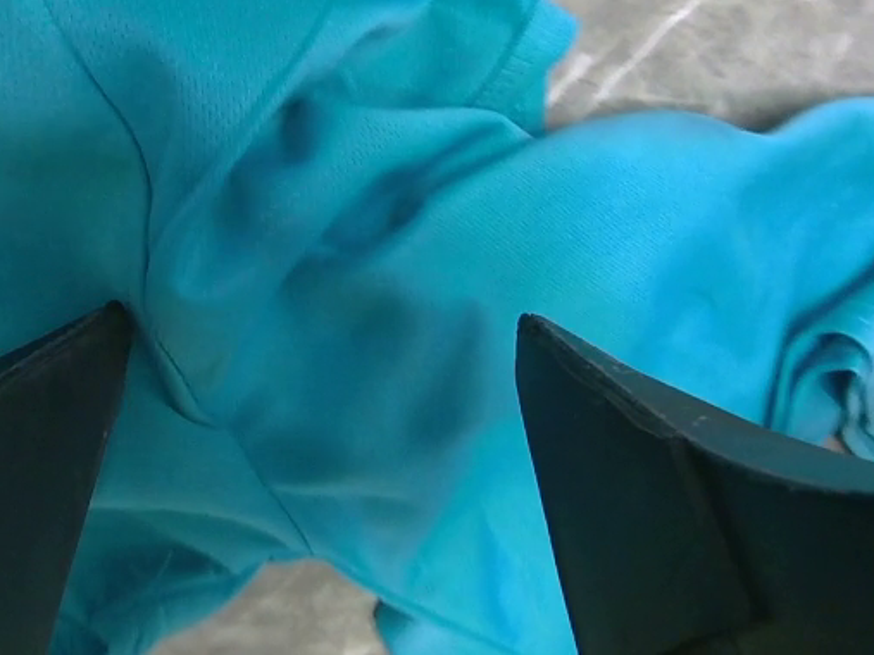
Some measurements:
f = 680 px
**Is the pointing axis of your fingers within 2 centimeters of the teal cloth at (235, 112)? Answer yes or no.**
no

**Along the tool's pointing axis, how far past the tip is the teal cloth at (235, 112)? Answer in a sentence.**
To be level with the teal cloth at (235, 112), the gripper must still advance 2.1 centimeters.

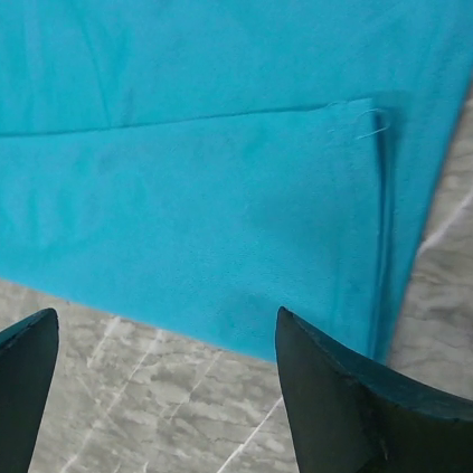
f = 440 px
**Is the pointing axis of your fingers within 3 centimeters of the teal cloth at (187, 167)? Answer yes or no.**
yes

**Along the tool's pointing axis, how far past the tip is the teal cloth at (187, 167)? Answer in a sentence.**
To be level with the teal cloth at (187, 167), the gripper must still advance 10.0 centimeters.

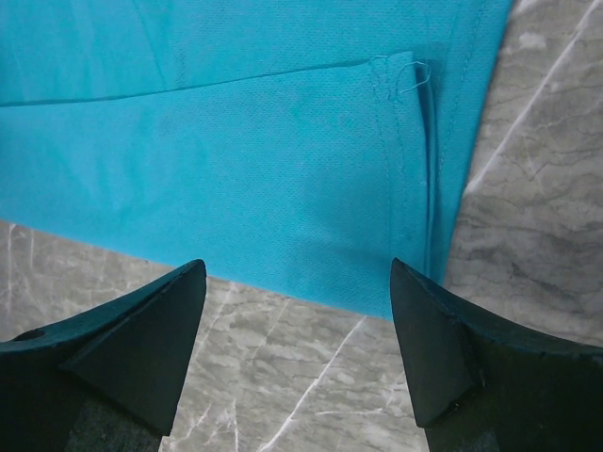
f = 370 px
**Along the tool's pointing axis, how far past the tip is the teal cloth at (284, 141)? Answer in a sentence.**
To be level with the teal cloth at (284, 141), the gripper must still advance 6.9 centimeters.

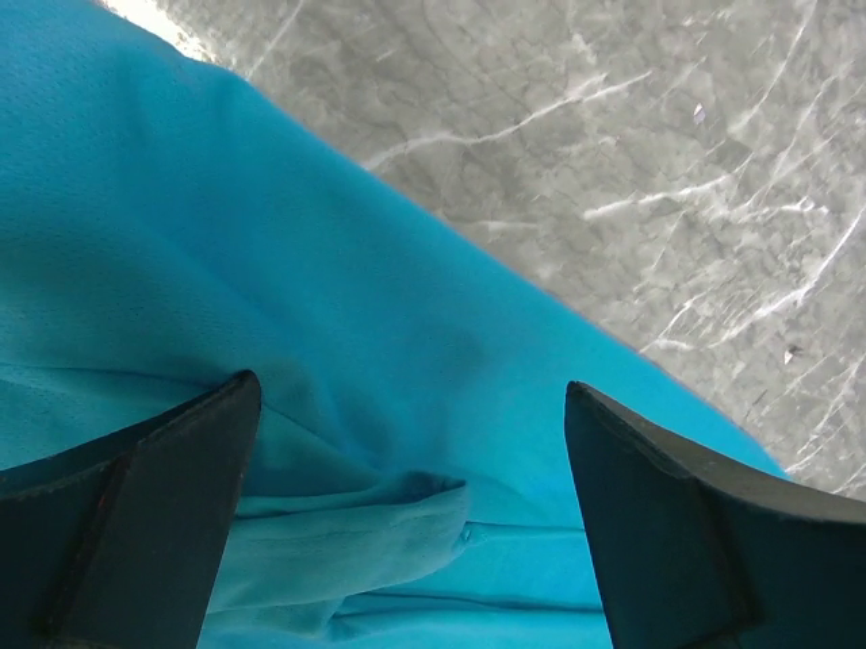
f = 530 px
**Along the tool's pointing axis, how far past the tip is the teal cloth at (191, 242)? Answer in a sentence.**
To be level with the teal cloth at (191, 242), the gripper must still advance 2.4 centimeters.

